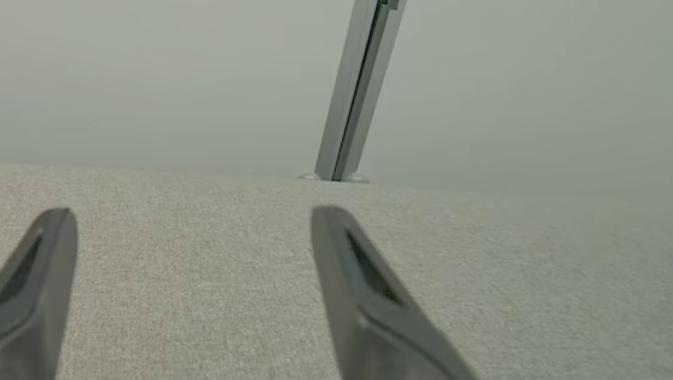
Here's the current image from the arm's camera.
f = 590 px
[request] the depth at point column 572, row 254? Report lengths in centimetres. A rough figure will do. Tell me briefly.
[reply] Approximately 48 centimetres.
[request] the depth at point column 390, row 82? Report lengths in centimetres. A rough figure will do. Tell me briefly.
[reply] Approximately 82 centimetres.
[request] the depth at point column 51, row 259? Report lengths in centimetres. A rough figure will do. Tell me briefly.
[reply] Approximately 8 centimetres.
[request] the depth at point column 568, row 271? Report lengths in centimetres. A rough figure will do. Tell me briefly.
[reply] Approximately 45 centimetres.
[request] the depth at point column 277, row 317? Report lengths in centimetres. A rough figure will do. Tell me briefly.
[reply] Approximately 32 centimetres.
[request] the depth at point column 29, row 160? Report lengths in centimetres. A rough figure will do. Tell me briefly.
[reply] Approximately 68 centimetres.
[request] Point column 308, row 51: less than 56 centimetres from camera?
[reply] No.
